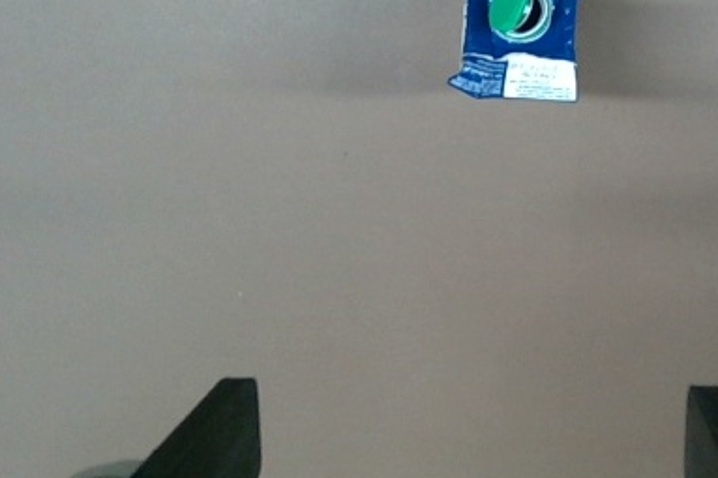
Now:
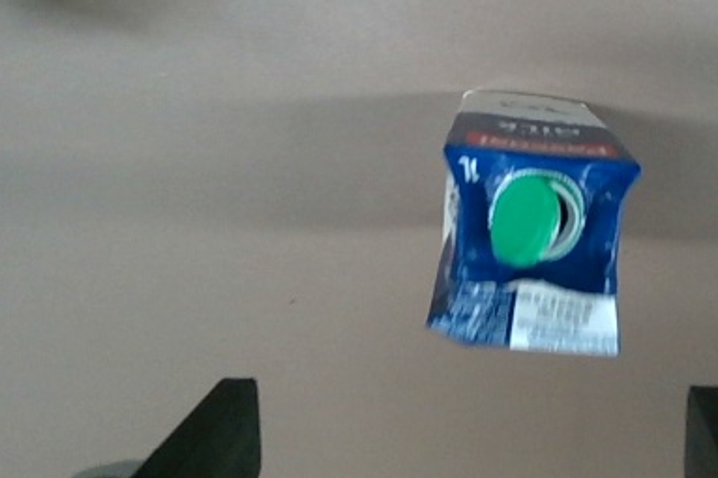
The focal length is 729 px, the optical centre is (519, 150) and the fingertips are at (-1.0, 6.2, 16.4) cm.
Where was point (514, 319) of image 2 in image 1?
[506, 79]
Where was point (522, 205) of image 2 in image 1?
out of view
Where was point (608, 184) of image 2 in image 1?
out of view
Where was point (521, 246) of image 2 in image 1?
[510, 28]
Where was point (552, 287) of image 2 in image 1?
[531, 57]
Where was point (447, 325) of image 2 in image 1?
[461, 81]
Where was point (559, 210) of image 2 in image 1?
[535, 5]
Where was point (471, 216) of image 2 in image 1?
[476, 11]
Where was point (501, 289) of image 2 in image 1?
[497, 60]
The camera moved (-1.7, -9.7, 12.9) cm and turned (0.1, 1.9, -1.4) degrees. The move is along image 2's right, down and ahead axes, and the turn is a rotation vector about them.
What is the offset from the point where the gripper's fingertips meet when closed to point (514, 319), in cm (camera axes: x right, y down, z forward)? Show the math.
Match in image 1: (506, 79)
Lens distortion: small
With the camera's turn undone = (506, 79) rotated by (-0.1, -1.9, 1.4) degrees = (484, 80)
Shift in y = 80 - 319 = -239 px
Pixels from centre = 80 - 150 = -70 px
Depth = (focal length * move down - pixels from centre * move ahead) / shift = (729 * (-9.7) - (-70) * 12.9) / (-239) = (-7071.3 - (-903)) / (-239) = -6168.3 / (-239) = 25.8 cm
Right of the camera = (x - centre x) * depth / focal length = (514 - 519) * 25.8 / 729 = -0.2 cm
Down from the camera = (y - centre y) * depth / focal length = (319 - 150) * 25.8 / 729 = 6.0 cm
From the fingertips = (right, down, depth) - fingertips = (-0.2, 6.0, 25.8) - (-1.0, 6.2, 16.4) = (0.8, -0.2, 9.4) cm
If I closed now, would that point be between the fingertips? no
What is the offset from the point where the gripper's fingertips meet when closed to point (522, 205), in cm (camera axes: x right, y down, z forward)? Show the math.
Match in image 1: out of view, so can't triangulate
Depth by eye ~ 25.1 cm
Right of the camera = (x - centre x) * depth / focal length = (522 - 519) * 25.1 / 729 = 0.1 cm
Down from the camera = (y - centre y) * depth / focal length = (205 - 150) * 25.1 / 729 = 1.9 cm
From the fingertips = (right, down, depth) - fingertips = (0.1, 1.9, 25.1) - (-1.0, 6.2, 16.4) = (1.1, -4.3, 8.7) cm
If I closed now, would that point be between the fingertips? no
